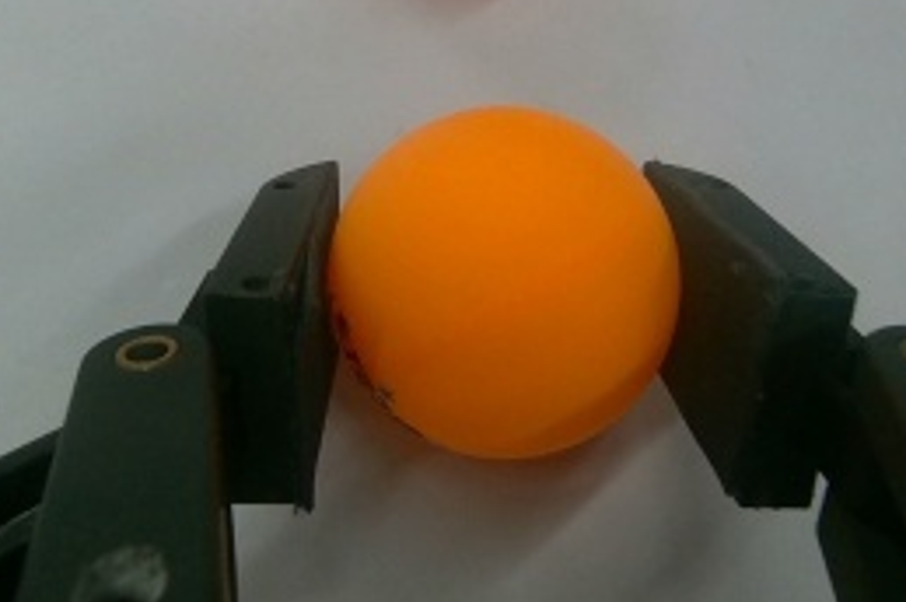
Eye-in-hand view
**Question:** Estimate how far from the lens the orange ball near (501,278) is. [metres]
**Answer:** Around 0.067 m

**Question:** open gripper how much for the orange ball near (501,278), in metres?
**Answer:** Around 0.033 m

